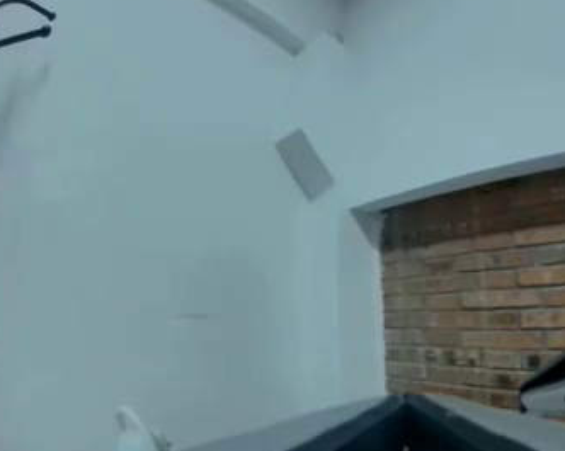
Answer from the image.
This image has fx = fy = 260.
Is point (237, 295) less than 1000 millimetres from the camera? Answer: yes
Point (531, 225) or point (198, 159): which one is farther away from the camera? Reply in plain English. Answer: My answer is point (198, 159).
Camera distance of point (211, 380)? Reply in plain English. Answer: 607 millimetres.
Let me know the depth of point (421, 392). Reply in plain English. Answer: Looks like 596 millimetres.
What's the distance from my viewpoint to point (538, 308)? Reply in plain English. Answer: Depth: 389 millimetres.
